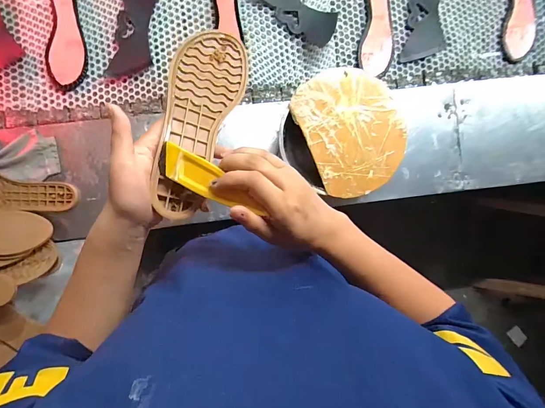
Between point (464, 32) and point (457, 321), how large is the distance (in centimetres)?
67.6

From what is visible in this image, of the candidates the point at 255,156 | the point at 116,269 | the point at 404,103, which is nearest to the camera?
the point at 255,156

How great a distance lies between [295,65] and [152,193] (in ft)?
1.683

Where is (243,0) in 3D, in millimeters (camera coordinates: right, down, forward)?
(-64, -434, 647)

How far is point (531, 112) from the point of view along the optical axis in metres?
0.742

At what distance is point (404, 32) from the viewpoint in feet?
2.343

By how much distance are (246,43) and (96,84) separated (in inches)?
13.05

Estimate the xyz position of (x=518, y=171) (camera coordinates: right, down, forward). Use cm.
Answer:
(54.5, -7.2, 72.9)

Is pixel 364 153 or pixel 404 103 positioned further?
pixel 404 103

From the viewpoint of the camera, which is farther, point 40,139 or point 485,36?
point 485,36

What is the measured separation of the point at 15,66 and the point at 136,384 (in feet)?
2.390

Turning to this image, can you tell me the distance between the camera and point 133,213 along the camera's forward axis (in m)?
0.279

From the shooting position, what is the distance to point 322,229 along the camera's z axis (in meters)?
0.313

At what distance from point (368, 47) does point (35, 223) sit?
79.6 centimetres

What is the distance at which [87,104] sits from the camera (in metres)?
0.623

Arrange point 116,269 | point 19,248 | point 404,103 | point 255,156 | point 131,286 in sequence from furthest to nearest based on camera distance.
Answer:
point 404,103 > point 19,248 > point 131,286 > point 116,269 > point 255,156

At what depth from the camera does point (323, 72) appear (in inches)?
23.66

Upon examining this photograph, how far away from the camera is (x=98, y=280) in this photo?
291mm

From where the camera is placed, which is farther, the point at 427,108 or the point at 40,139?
the point at 427,108

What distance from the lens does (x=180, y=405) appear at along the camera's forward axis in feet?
0.575

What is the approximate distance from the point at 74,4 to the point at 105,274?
633 mm

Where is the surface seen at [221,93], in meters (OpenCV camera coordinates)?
(-0.063, -0.133, 0.362)

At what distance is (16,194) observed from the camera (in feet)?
1.862
